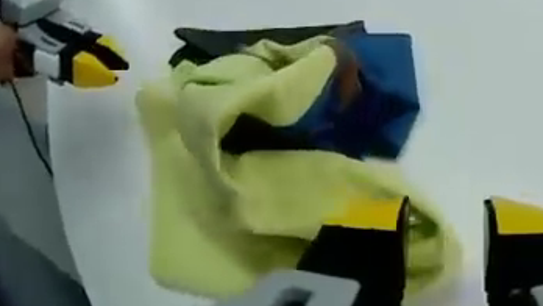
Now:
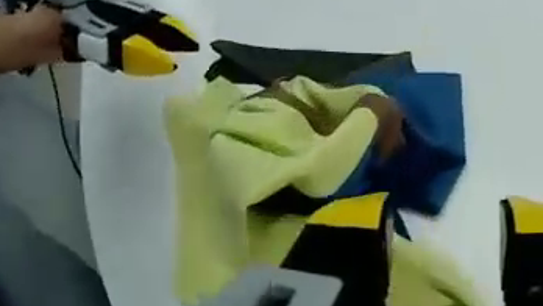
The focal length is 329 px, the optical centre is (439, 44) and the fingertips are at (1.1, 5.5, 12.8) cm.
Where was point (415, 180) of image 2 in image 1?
[372, 124]
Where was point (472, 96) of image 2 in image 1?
[423, 54]
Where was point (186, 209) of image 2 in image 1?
[159, 182]
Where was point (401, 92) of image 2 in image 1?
[355, 49]
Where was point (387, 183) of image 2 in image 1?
[348, 128]
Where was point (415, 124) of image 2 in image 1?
[370, 74]
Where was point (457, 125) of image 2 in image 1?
[410, 76]
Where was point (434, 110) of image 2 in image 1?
[387, 63]
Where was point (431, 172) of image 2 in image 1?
[385, 116]
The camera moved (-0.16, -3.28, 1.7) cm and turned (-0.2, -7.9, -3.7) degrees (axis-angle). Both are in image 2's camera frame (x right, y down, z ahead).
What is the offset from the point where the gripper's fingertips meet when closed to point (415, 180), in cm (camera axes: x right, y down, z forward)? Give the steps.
In image 1: (372, 124)
Lens distortion: too large to triangulate
Estimated depth ~ 19.4 cm
Right of the camera ~ -1.5 cm
Down from the camera ~ 8.5 cm
Offset = (right, down, depth) - fingertips = (-1.5, 8.5, 19.4) - (1.1, 5.5, 12.8) = (-2.6, 3.0, 6.6) cm
Between the fingers? no
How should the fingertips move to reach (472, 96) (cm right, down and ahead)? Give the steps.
In image 1: (423, 54)
Lens distortion: small
Corrected for the turn = (423, 54) rotated by (0.2, 7.9, 3.7) degrees = (468, 53)
Disparity in y = 53 - 96 = -43 px
Pixels from centre = 53 - 44 = 9 px
Depth = (focal length * move down - pixels from centre * move ahead) / disparity = (329 * (-3.28) - 9 * 1.7) / (-43) = (-1079.12 - 15.3) / (-43) = -1094.42 / (-43) = 25.5 cm
Right of the camera = (x - centre x) * depth / focal length = (472 - 439) * 25.5 / 329 = 2.6 cm
Down from the camera = (y - centre y) * depth / focal length = (96 - 44) * 25.5 / 329 = 4.0 cm
Offset = (right, down, depth) - fingertips = (2.6, 4.0, 25.5) - (1.1, 5.5, 12.8) = (1.5, -1.5, 12.7) cm
Between the fingers? no
